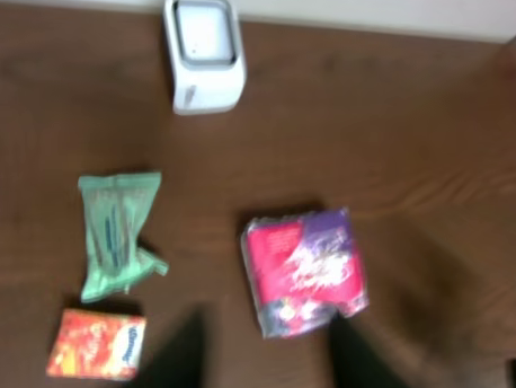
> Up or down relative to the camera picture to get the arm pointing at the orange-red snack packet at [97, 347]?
Direction: down.
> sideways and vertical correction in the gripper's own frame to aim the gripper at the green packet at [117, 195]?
In the end effector's frame, pointing the fingers straight at the green packet at [117, 195] calls for a shift of 14.6 cm to the left and 9.2 cm down.
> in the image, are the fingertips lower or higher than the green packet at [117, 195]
In the image, the fingertips appear lower than the green packet at [117, 195].
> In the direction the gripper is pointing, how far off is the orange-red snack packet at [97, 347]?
Estimated 15.9 cm.
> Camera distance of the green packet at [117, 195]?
Around 36.4 cm.
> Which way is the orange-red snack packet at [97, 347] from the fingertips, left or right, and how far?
Roughly 14.9 cm to the left for the orange-red snack packet at [97, 347].
